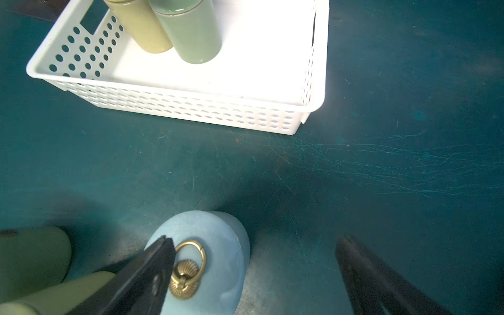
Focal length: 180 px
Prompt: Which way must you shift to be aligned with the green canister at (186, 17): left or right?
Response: Left

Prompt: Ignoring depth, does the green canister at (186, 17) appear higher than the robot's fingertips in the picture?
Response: Yes

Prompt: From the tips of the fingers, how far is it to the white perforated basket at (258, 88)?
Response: Approx. 23.9 cm

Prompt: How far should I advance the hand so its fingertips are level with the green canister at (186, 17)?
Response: Approx. 21.0 cm

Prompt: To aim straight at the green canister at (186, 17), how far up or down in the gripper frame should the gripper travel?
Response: Up by 12.9 cm

